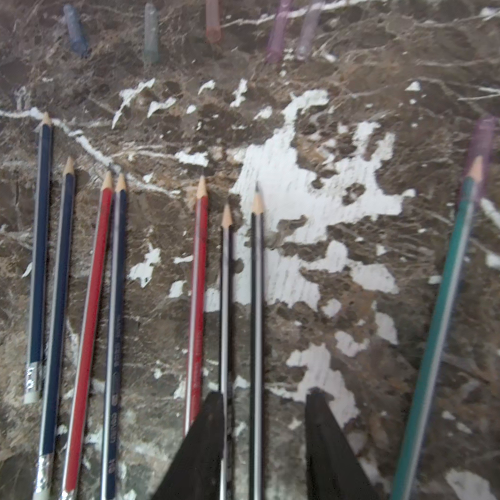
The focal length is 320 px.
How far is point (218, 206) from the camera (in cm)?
18.7
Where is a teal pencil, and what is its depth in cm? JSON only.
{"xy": [479, 152], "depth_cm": 16.4}
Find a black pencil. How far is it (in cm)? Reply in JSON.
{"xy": [43, 181], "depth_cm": 21.1}
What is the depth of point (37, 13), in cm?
27.4
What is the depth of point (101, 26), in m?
0.252
